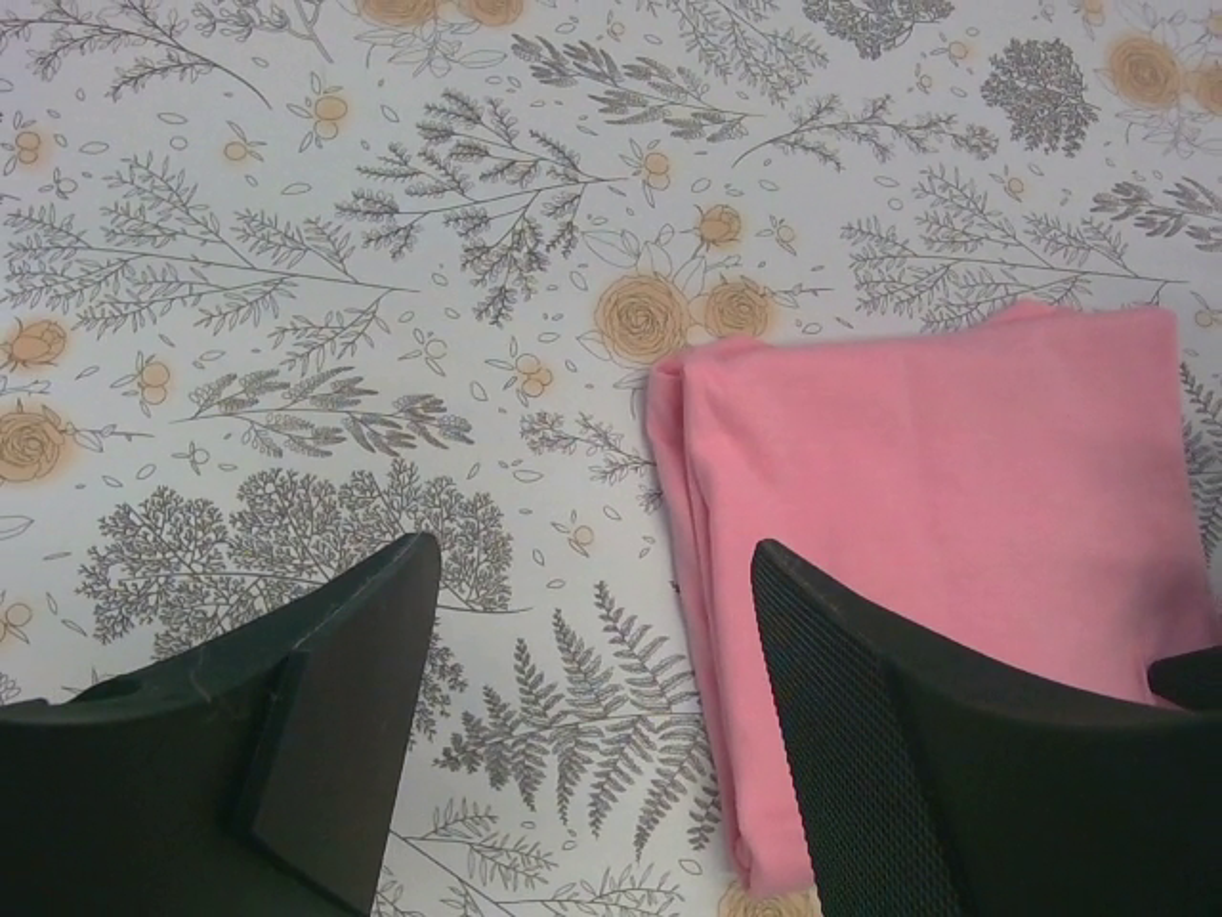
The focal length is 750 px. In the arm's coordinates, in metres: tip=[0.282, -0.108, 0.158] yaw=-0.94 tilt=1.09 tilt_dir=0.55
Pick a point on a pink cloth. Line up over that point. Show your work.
Pink cloth: pixel (986, 478)
Spot straight below the gripper: (536, 588)
Offset right in the picture ≈ 0.176 m
Offset up in the picture ≈ 0.045 m
Picture right, in the arm's axes = (cos(yaw), sin(yaw)) = (cos(-0.94), sin(-0.94)) = (0.590, -0.808)
Picture up, in the arm's axes = (-sin(yaw), cos(yaw)) = (0.808, 0.590)
Move = offset right * picture right + offset up * picture up = 0.176 * (0.590, -0.808) + 0.045 * (0.808, 0.590) = (0.140, -0.116) m
Target = tip + move = (0.282, -0.108) + (0.140, -0.116) = (0.422, -0.224) m
Distance to move = sqrt(0.140^2 + (-0.116)^2) = 0.182 m
Lined up before the move (within 0.02 m)? 0.182 >= 0.02, so no
